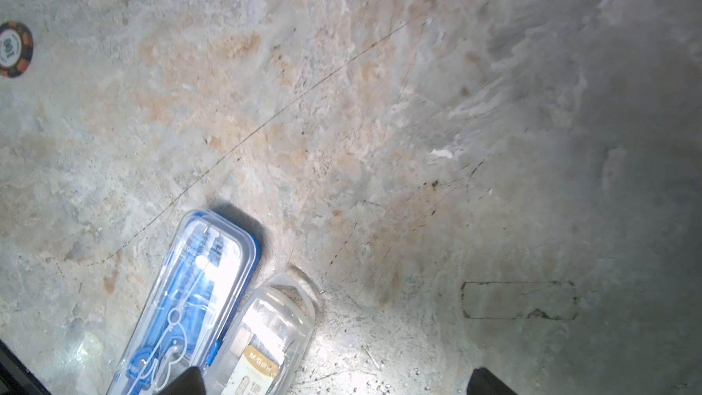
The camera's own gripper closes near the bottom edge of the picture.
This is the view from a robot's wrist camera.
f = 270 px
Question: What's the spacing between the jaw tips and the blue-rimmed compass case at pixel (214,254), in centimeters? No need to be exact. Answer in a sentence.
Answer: Measured at the fingertips, my distance to the blue-rimmed compass case at pixel (214,254) is 10 centimeters.

